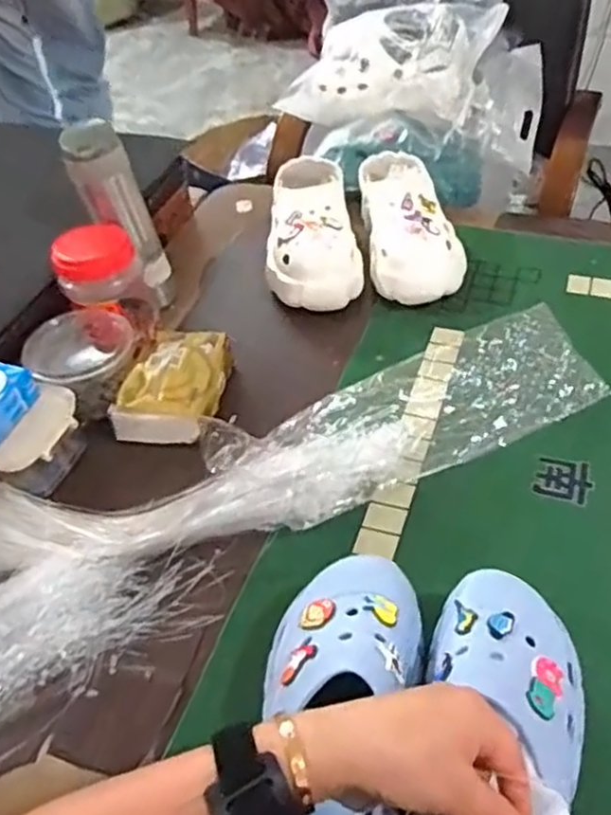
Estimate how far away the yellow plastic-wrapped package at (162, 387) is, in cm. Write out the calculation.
Opposite edges: (119, 389), (225, 389)
Actual span ≈ 11.7 cm
Span in the image = 225 - 119 = 106 px
Focal length ≈ 710 px
Depth = focal length * actual span / span in the image = 710 * 11.7 / 106 = 78.4 cm
